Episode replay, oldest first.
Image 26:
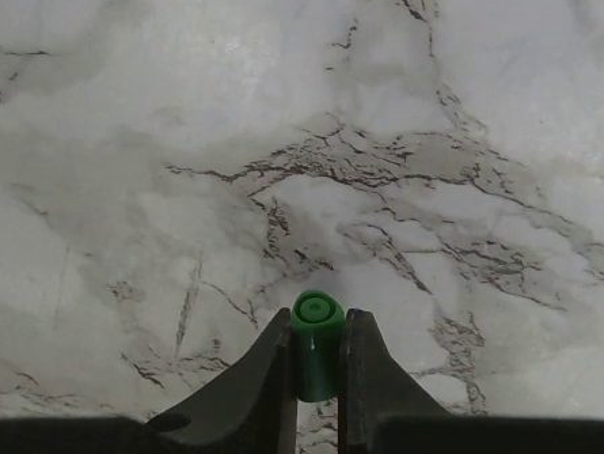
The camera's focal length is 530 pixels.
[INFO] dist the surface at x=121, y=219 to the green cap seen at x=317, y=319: 2.8 in
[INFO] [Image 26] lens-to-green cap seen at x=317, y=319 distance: 4.7 in
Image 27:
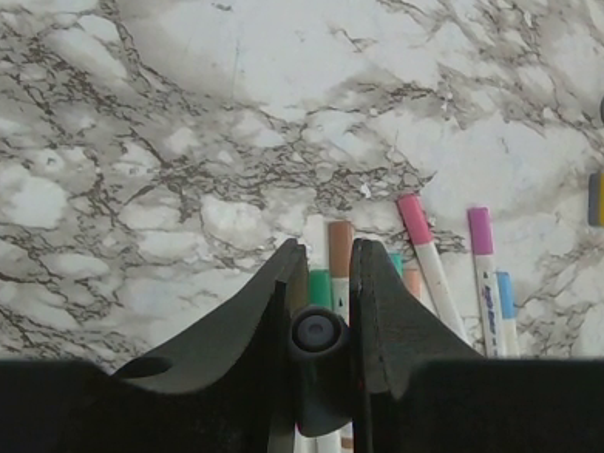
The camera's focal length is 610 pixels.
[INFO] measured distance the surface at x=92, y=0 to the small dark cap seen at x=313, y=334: 8.6 in
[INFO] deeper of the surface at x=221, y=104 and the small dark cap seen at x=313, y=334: The surface at x=221, y=104
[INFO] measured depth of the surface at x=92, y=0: 10.6 in
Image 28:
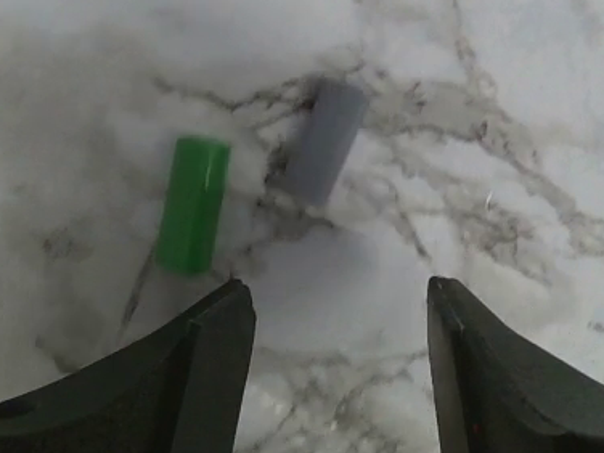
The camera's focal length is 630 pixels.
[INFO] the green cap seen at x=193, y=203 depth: 5.6 in
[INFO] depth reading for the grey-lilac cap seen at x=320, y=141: 6.1 in
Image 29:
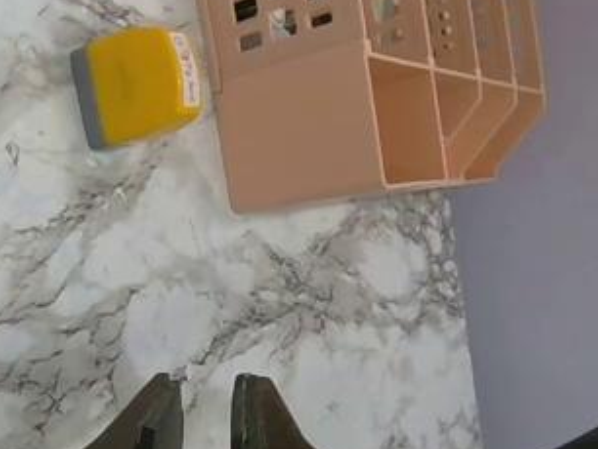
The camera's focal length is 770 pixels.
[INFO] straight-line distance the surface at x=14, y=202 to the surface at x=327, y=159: 6.0 in
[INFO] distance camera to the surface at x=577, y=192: 25.7 in
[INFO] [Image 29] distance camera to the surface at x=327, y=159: 14.8 in
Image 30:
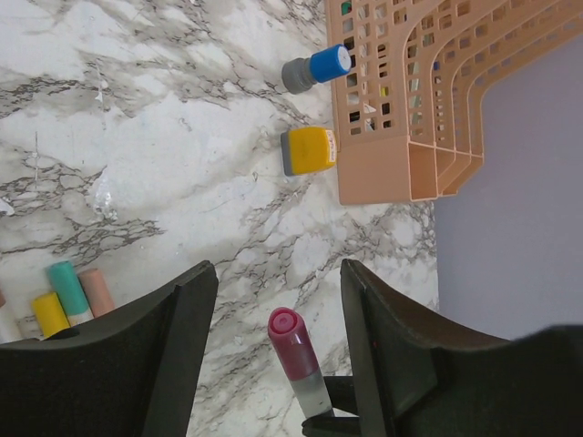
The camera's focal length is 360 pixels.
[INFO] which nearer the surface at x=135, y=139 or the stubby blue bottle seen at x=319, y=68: The surface at x=135, y=139
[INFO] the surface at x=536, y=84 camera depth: 22.5 in
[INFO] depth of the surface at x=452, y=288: 27.2 in
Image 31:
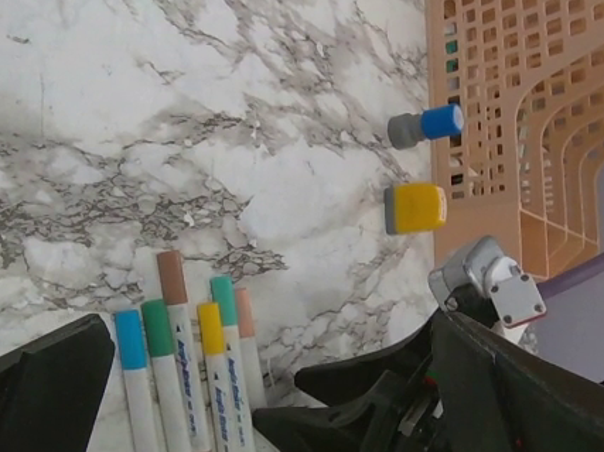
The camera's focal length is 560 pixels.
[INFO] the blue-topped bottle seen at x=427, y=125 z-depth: 20.0 in
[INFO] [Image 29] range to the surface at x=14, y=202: 11.3 in
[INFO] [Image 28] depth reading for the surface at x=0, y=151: 5.4 in
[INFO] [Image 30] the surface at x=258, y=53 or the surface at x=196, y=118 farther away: The surface at x=258, y=53
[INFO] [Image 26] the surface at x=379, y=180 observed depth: 5.9 in
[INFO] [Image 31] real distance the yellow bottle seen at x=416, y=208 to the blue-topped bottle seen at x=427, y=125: 3.1 in
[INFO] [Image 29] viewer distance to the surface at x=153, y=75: 12.0 in
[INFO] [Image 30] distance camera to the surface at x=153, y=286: 9.8 in
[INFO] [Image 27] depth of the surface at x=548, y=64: 17.4 in
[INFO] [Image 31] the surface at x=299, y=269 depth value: 16.0 in
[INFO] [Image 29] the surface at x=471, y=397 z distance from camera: 26.7 in
